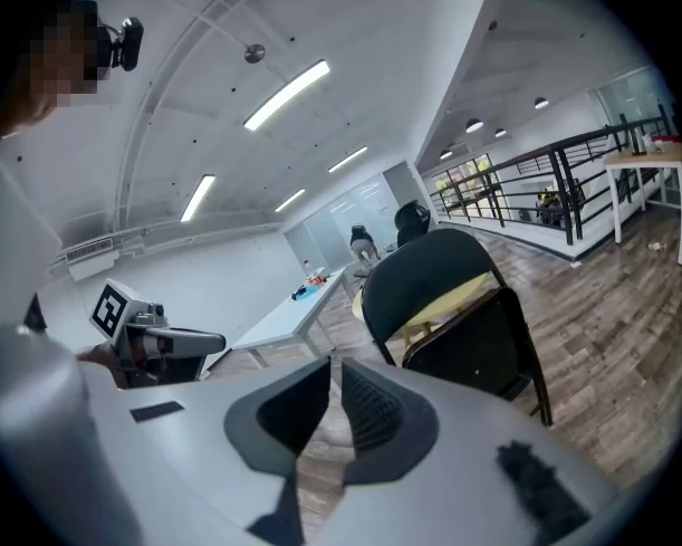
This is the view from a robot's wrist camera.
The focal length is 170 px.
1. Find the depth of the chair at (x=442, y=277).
45.3 cm or so.
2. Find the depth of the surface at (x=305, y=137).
346.7 cm or so.
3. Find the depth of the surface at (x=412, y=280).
45.9 cm or so.
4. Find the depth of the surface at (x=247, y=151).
286.5 cm or so.
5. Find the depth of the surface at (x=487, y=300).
36.7 cm or so.
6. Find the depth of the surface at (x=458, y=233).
45.3 cm or so.
